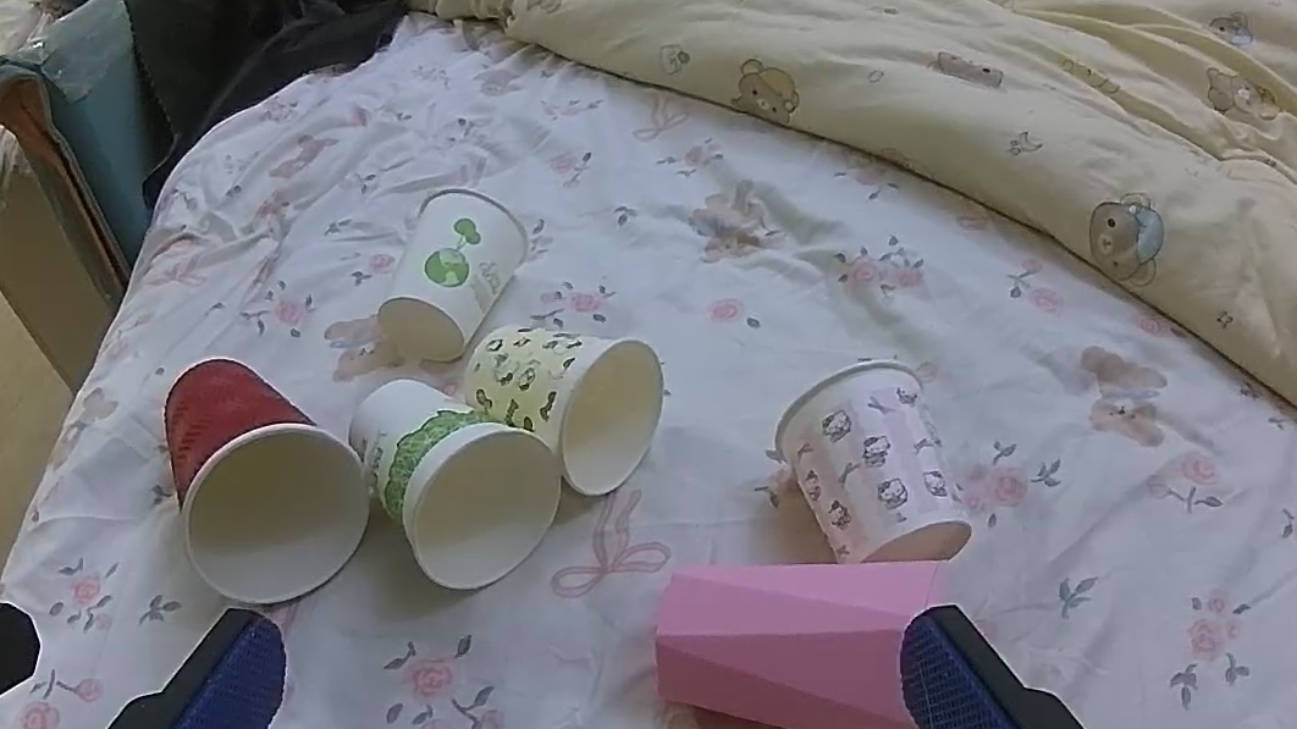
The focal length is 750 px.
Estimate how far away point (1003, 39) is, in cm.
48.3
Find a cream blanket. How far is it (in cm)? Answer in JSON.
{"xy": [1107, 65], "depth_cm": 45.6}
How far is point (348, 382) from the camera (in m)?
0.419
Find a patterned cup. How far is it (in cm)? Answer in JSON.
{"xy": [584, 396], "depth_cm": 31.2}
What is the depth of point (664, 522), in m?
0.327
